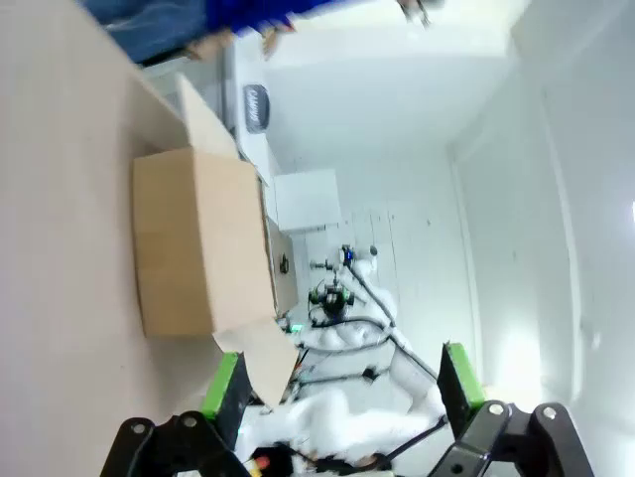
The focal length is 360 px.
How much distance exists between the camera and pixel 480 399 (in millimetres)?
99

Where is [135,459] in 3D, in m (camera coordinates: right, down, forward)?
(-0.049, 0.060, 0.080)

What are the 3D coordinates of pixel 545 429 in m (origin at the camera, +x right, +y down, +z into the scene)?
(0.067, 0.052, 0.077)

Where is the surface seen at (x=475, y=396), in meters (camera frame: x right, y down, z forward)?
(0.054, 0.048, 0.101)

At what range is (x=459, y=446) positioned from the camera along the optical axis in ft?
0.26

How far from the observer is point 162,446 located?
8.6 cm

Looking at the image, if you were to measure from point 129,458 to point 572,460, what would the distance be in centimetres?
12.2

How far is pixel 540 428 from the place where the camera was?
80mm

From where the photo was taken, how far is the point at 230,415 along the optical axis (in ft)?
0.36

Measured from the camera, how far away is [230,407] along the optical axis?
0.363 ft

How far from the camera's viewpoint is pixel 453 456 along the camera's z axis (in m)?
0.08

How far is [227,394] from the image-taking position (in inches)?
4.38

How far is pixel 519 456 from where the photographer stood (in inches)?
3.32
